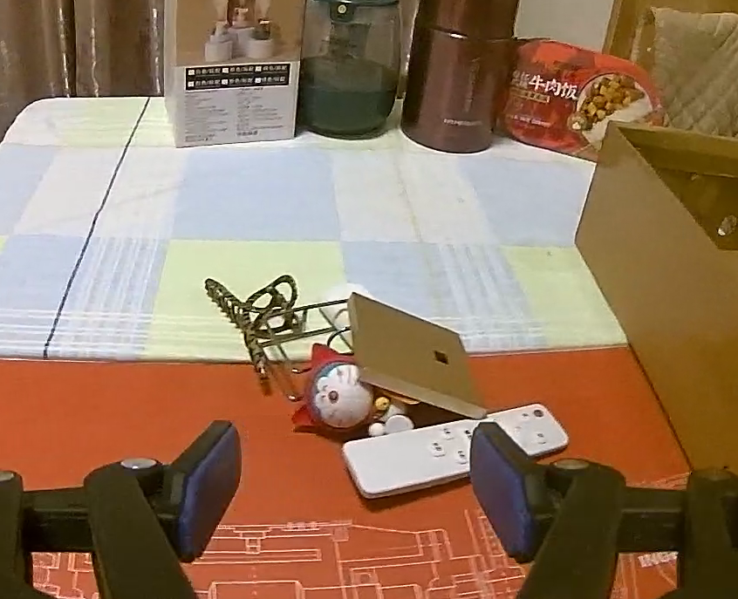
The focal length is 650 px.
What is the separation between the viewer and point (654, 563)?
337 millimetres

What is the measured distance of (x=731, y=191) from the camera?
575 millimetres

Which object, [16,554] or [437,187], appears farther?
[437,187]

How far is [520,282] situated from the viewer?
0.54 meters

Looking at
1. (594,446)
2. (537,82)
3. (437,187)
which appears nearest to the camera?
(594,446)

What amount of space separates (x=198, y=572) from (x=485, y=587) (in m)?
0.15

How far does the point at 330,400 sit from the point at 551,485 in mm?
273

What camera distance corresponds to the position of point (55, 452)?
357 millimetres

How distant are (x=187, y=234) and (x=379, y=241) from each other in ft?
0.54

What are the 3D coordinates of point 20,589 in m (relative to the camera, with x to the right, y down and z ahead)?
(-0.039, 0.033, 0.061)

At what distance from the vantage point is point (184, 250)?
52.4 cm

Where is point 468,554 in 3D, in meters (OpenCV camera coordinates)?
(0.055, 0.141, 0.341)

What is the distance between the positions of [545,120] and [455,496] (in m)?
0.52

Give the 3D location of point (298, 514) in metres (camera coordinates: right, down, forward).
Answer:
(-0.039, 0.121, 0.351)

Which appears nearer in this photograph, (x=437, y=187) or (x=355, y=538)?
(x=355, y=538)

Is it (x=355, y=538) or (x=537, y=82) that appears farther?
(x=537, y=82)

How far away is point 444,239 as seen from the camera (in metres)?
0.58

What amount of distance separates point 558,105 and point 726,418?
479mm

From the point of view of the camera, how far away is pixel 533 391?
1.471ft

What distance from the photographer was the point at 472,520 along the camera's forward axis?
358mm

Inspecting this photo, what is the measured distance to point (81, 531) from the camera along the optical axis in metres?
0.09

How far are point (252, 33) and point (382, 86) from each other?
16.2 cm

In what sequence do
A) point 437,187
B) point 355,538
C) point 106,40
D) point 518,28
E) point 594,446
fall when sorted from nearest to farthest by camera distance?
point 355,538
point 594,446
point 437,187
point 518,28
point 106,40
